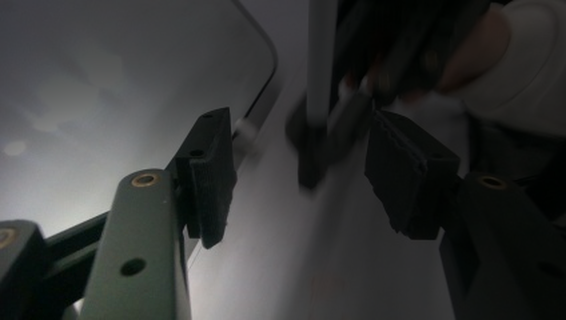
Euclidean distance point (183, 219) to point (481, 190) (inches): 3.1
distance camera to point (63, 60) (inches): 6.6
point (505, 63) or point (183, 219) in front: point (183, 219)
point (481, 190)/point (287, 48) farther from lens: point (287, 48)
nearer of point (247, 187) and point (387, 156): point (387, 156)
